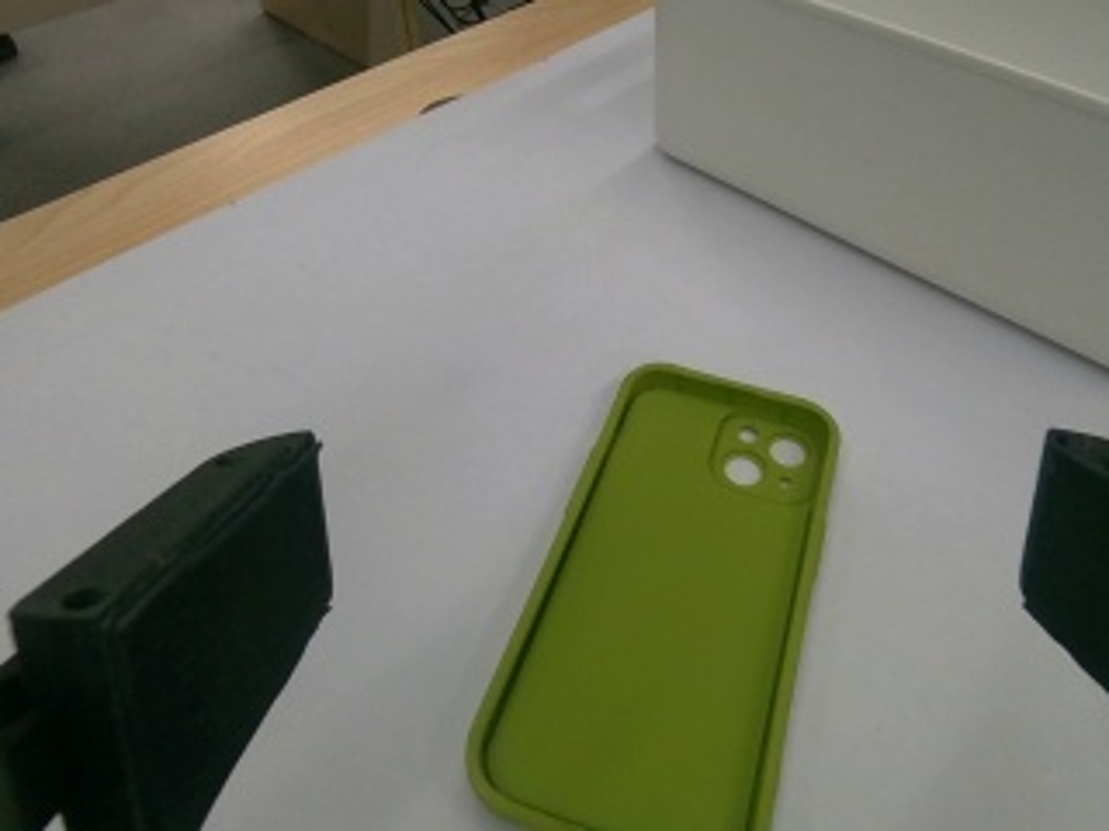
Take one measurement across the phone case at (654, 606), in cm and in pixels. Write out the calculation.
True span ≈ 7.6 cm
Endpoints: (539, 585), (802, 634)
Apparent span = √((802 − 539)² + (634 − 585)²) = 268 px
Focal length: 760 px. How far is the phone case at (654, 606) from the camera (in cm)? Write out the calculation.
Distance from the camera = focal length × true span / apparent span = 760 × 7.6 / 268 = 21.6 cm
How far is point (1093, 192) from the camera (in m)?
0.25
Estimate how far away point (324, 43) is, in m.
1.75
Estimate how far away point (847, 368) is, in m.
0.28
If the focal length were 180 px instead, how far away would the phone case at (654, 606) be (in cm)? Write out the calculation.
Distance from the camera = focal length × true span / apparent span = 180 × 7.6 / 268 = 5.1 cm
